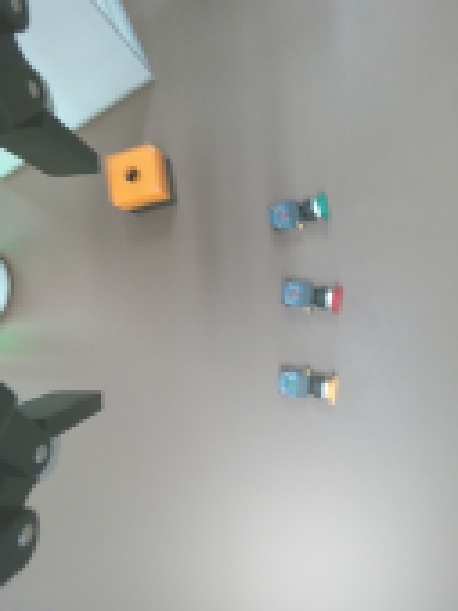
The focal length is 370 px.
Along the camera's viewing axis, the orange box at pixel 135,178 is 22 in out.
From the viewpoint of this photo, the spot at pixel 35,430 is 4 in away.
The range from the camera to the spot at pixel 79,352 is 25 in.
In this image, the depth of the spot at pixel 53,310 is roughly 26 in.
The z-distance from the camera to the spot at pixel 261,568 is 22 in.
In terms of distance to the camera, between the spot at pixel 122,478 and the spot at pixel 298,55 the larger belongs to the spot at pixel 122,478.
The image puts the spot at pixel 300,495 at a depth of 21 in.
